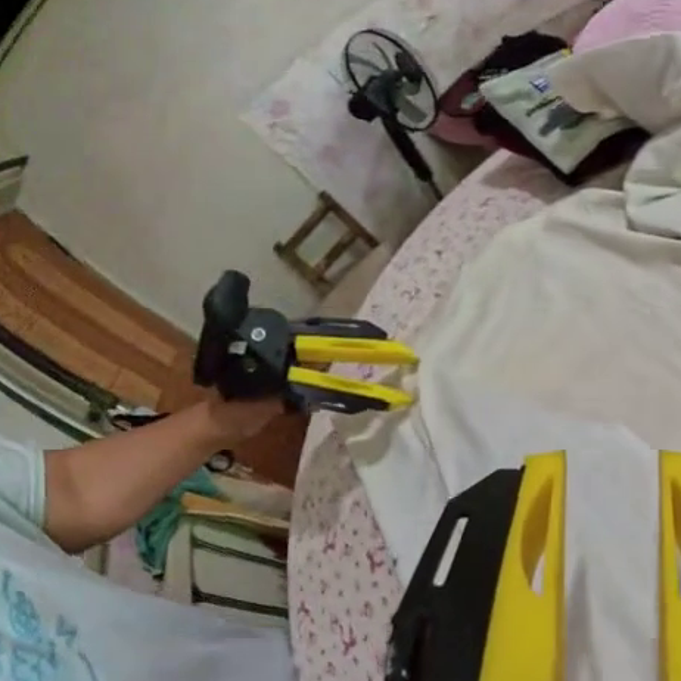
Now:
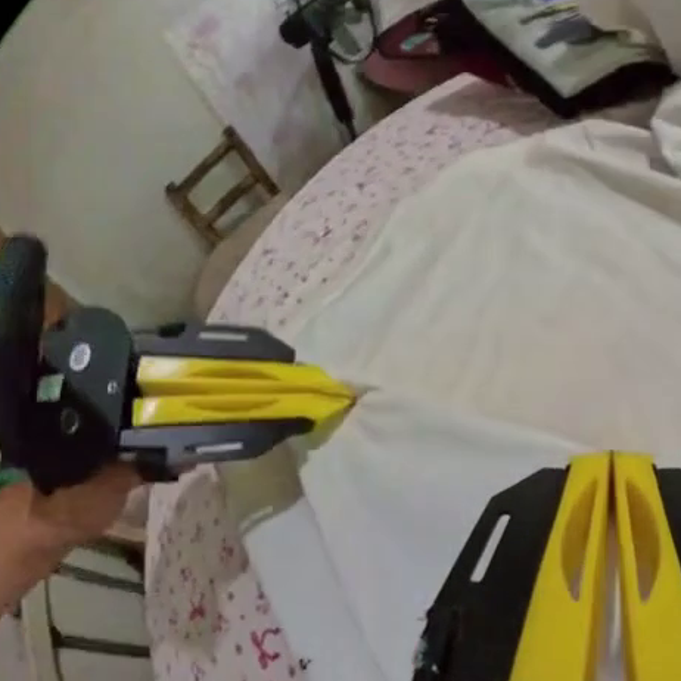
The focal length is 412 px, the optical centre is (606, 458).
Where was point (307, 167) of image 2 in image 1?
[399, 223]
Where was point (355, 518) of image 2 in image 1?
[435, 472]
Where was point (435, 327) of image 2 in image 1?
[486, 356]
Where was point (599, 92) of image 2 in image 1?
[592, 162]
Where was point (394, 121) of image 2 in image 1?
[459, 194]
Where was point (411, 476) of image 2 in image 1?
[467, 446]
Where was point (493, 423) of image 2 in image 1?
[514, 412]
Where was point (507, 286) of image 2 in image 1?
[528, 325]
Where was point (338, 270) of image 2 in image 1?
[426, 320]
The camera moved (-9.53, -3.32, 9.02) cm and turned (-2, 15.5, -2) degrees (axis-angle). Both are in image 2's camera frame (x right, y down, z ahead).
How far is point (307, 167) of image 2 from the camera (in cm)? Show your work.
Match in image 1: (399, 223)
Lens distortion: too large to triangulate
Depth ≈ 92.9 cm
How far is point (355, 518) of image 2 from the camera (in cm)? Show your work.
Match in image 1: (435, 472)
Lens distortion: too large to triangulate
Depth ≈ 17.5 cm
